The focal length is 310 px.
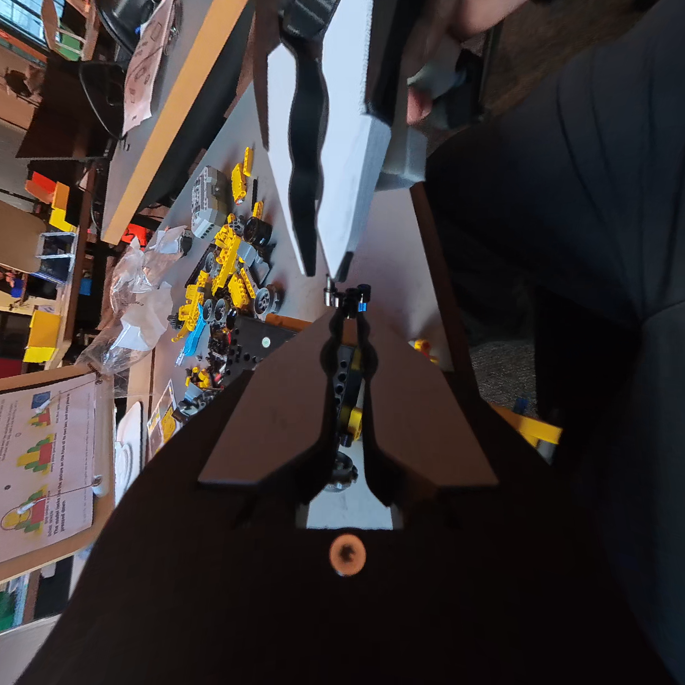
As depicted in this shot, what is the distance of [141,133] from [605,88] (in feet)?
2.293

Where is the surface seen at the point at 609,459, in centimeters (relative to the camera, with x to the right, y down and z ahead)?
(18.6, 8.1, 20.7)

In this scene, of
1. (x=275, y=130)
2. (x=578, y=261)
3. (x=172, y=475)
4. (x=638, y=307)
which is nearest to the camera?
(x=172, y=475)

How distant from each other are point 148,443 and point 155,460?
1.957 feet

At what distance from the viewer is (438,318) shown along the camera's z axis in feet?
0.653

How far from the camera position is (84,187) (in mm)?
1931

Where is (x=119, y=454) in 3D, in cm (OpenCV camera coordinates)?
(-45.5, 23.0, 64.2)

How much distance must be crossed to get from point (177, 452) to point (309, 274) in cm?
11.0

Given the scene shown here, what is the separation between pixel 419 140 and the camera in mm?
143

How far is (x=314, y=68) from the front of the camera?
0.445 feet

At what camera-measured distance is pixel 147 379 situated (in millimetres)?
621

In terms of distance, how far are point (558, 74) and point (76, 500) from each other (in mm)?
759

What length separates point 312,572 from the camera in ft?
0.157

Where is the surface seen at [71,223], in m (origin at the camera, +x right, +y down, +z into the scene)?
(-1.445, -0.634, 1.686)

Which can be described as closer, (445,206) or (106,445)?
(445,206)

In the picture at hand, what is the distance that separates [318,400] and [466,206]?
0.324m

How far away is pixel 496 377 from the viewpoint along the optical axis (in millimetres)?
799

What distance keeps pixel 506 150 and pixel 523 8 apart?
1050 mm

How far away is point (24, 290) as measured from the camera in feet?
14.845

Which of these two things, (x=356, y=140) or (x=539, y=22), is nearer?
(x=356, y=140)

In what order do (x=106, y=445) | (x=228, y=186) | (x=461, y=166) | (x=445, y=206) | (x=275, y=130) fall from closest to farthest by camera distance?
(x=275, y=130) → (x=461, y=166) → (x=445, y=206) → (x=228, y=186) → (x=106, y=445)

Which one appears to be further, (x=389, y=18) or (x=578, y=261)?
(x=578, y=261)

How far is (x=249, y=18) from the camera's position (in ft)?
1.390
